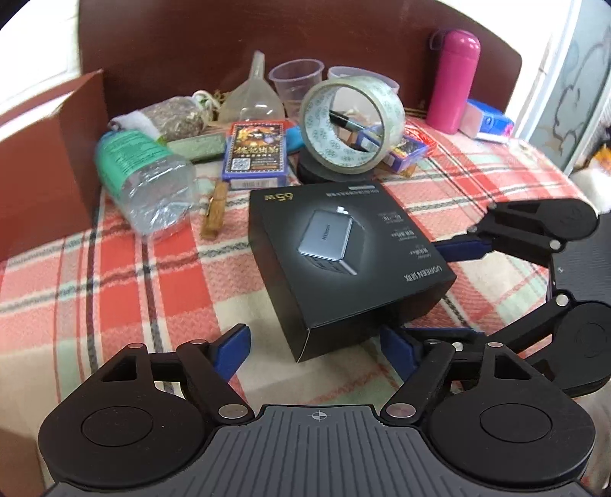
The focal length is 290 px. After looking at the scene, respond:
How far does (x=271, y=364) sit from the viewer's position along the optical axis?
0.156 meters

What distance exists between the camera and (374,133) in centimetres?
28.2

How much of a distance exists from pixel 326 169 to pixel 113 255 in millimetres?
204

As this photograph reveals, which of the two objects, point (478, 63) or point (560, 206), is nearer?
point (560, 206)

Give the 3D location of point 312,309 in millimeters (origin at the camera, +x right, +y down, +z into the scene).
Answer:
(-2, 23, 130)

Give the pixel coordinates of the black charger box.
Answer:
(346,264)

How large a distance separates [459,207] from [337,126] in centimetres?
17.6

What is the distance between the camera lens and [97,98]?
207 mm

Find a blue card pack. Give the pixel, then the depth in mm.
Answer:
(255,153), 255 mm

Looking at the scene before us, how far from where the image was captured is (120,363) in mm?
75

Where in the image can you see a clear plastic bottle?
(147, 180)

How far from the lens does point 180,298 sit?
0.171 metres

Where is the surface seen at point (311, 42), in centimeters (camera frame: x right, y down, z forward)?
(-0.8, -29.8, 30.9)

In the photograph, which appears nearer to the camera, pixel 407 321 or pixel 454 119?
pixel 407 321

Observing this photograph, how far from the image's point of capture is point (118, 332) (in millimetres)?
145

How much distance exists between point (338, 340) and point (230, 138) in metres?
0.227

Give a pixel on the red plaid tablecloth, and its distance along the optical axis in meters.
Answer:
(96,275), 0.165 meters

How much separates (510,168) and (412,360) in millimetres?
491

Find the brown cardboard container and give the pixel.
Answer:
[50, 168]

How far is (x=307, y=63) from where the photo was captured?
30.2 centimetres

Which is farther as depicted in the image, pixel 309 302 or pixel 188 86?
pixel 188 86

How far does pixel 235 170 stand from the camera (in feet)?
0.789

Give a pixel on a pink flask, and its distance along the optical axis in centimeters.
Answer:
(453, 80), 37.1 centimeters
